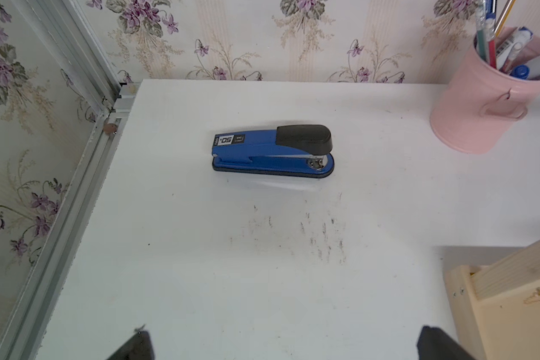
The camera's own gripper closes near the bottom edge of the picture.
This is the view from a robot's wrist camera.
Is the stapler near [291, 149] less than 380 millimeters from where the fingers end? yes
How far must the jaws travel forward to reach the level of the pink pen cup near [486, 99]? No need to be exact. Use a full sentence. Along where the gripper points, the separation between its tips and the pink pen cup near [486, 99] is 26 centimeters.
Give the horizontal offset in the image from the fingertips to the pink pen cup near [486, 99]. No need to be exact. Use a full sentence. The left/right gap between the gripper fingers and the pink pen cup near [486, 99] measures 22 centimeters right.
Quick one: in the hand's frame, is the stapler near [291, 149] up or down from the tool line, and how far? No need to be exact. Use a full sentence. The TCP, moving up or down in the end effector's frame to center on the stapler near [291, 149], needs to go 3 centimeters down.
